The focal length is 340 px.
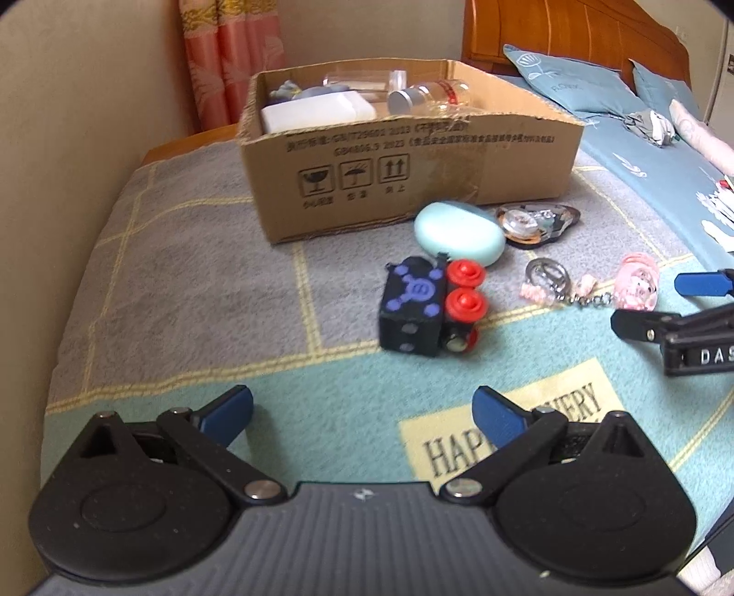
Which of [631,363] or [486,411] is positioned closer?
[486,411]

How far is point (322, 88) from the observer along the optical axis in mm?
270

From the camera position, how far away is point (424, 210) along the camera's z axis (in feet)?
0.662

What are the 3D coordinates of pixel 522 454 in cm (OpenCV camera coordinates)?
(3.7, 3.4, 7.0)

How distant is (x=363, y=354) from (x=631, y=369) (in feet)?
0.499

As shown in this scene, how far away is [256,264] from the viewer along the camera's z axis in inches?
7.68

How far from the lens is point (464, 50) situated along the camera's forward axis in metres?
0.943

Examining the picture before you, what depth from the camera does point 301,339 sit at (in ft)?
0.540

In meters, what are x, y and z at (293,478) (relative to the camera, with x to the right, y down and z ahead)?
(-0.028, 0.068, 0.123)

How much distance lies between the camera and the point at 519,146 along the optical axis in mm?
192

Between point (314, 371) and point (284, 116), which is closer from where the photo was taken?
point (314, 371)

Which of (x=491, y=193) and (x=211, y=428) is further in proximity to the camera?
(x=491, y=193)

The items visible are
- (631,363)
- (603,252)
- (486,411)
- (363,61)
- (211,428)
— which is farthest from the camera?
(363,61)

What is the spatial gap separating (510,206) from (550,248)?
4.2 cm

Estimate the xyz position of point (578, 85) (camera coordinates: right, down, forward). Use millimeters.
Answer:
(721, -754, 796)

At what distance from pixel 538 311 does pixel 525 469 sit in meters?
0.128

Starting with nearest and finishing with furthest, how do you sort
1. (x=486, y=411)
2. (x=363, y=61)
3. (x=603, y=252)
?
(x=486, y=411)
(x=603, y=252)
(x=363, y=61)

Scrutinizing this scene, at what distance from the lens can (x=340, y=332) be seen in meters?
0.167

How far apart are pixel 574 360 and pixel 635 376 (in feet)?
0.145

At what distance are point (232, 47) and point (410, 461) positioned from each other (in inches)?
25.99

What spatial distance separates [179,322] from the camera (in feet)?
0.556

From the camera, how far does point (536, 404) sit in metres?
0.140

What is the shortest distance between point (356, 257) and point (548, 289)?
4.57 inches
